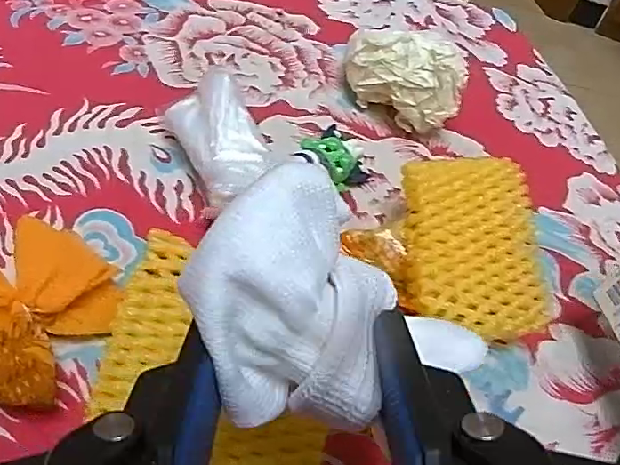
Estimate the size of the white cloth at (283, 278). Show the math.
Real size ≈ 5.7 cm
Edge pixels: (249, 185), (339, 430)
Apparent size = sqrt((339 - 249)^2 + (430 - 185)^2) = 261 px
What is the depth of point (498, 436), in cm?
7.4
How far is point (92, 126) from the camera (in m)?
0.240
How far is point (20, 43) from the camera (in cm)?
26.6
